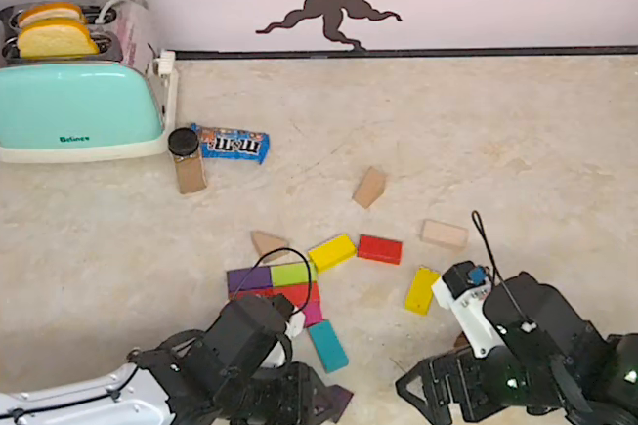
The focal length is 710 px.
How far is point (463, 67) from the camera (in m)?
1.221
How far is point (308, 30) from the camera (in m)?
1.241
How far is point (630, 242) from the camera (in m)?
1.000
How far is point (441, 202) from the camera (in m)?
1.045
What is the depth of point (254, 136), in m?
1.101
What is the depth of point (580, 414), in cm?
59.3
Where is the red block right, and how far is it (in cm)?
(372, 249), 98.5 cm
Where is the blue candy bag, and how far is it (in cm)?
(222, 143), 110.0 cm
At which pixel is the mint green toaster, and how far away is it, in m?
(67, 77), 0.976 m
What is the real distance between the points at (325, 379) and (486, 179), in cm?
39.1
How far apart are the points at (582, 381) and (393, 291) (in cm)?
37.3
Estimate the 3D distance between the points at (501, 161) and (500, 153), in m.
0.017
